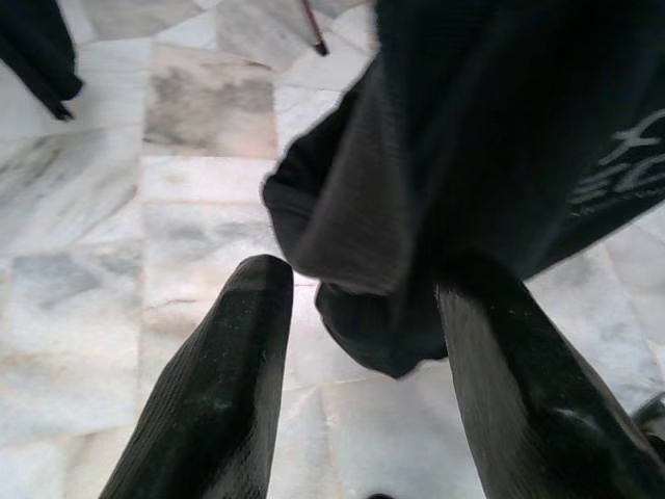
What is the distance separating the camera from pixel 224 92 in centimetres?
99.1

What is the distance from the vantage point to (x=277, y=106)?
3.173 ft

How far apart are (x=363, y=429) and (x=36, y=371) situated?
1.895ft

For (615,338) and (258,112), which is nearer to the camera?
(615,338)

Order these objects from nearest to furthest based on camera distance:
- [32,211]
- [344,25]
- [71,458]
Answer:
1. [71,458]
2. [32,211]
3. [344,25]

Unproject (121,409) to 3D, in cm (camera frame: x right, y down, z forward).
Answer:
(-36.1, 27.1, 70.3)

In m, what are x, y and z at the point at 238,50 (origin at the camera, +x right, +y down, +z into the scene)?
(-0.244, -0.498, 1.052)

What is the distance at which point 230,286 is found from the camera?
0.08 m

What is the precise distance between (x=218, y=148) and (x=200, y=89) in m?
0.19

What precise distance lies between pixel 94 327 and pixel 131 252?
0.511ft

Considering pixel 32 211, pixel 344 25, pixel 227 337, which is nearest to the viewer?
pixel 227 337

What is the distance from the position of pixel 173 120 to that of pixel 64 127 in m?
0.25

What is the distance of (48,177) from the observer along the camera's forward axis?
35.37 inches

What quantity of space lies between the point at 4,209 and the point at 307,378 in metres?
0.72

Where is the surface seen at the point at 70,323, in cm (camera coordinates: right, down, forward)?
(-48.8, 13.9, 76.7)

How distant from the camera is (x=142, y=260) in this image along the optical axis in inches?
32.09

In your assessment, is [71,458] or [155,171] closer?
[71,458]

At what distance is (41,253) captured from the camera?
0.83 metres

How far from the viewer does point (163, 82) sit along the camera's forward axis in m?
1.01

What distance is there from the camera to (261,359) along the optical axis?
6.1cm

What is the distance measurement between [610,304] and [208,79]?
100.3 centimetres

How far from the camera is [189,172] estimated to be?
2.938ft

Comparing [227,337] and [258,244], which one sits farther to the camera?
[258,244]
